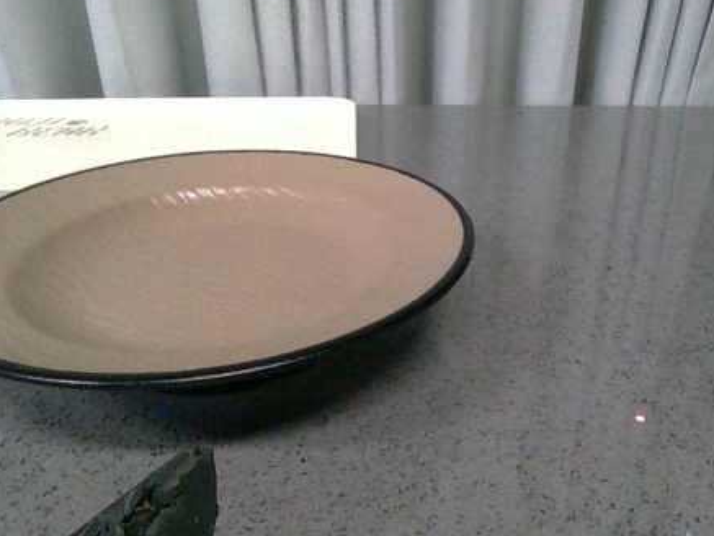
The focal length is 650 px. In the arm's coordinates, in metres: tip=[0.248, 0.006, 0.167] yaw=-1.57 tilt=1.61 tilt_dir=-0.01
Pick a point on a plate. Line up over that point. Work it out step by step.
Plate: pixel (224, 265)
Going straight down, the gripper lands: below the picture
Error right in the picture ≈ -0.099 m
Error up in the picture ≈ 0.211 m
Picture right, in the arm's axes = (cos(yaw), sin(yaw)) = (cos(-1.57), sin(-1.57)) = (0.001, -1.000)
Picture up, in the arm's axes = (-sin(yaw), cos(yaw)) = (1.000, 0.001)
Move = error right × picture right + error up × picture up = -0.099 × (0.001, -1.000) + 0.211 × (1.000, 0.001) = (0.211, 0.099) m
Target = tip + move = (0.248, 0.006) + (0.211, 0.099) = (0.459, 0.105) m
Distance to move = √(0.211² + 0.099²) = 0.233 m
Lined up before the move (within 0.02 m)? 0.233 ≥ 0.02, so no
